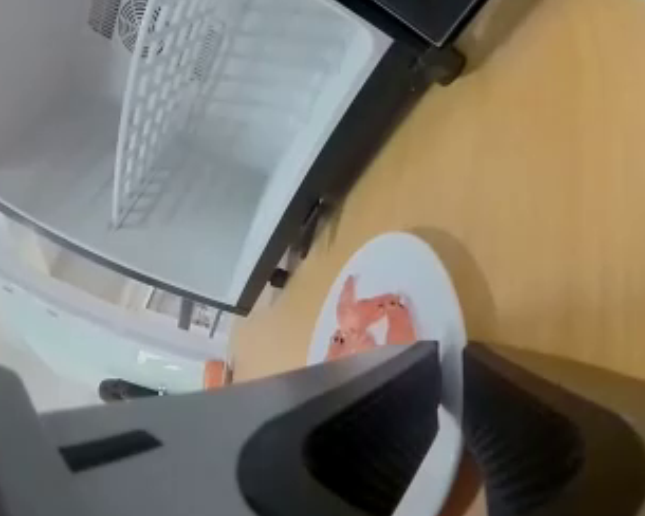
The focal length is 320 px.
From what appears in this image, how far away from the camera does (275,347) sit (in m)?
0.380

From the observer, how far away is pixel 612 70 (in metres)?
0.067

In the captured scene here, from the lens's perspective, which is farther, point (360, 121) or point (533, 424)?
point (360, 121)

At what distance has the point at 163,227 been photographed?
0.440 meters

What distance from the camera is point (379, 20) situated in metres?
0.141

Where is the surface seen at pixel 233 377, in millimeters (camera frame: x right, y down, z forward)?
(-166, 215, 618)

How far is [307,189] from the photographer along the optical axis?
0.283 meters

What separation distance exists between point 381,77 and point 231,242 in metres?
0.331

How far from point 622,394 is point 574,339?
0.068 feet

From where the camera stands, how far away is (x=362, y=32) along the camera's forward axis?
0.602ft

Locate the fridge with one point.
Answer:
[146,75]

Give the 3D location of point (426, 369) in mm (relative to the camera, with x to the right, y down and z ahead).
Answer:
(32, 38, 103)

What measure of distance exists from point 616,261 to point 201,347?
221.7 centimetres

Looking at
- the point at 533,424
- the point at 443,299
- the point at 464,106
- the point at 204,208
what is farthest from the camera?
the point at 204,208

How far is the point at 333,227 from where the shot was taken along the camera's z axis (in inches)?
12.24

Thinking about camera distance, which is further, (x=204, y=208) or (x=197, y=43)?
(x=204, y=208)

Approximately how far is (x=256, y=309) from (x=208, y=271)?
150 mm

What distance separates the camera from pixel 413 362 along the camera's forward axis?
98mm
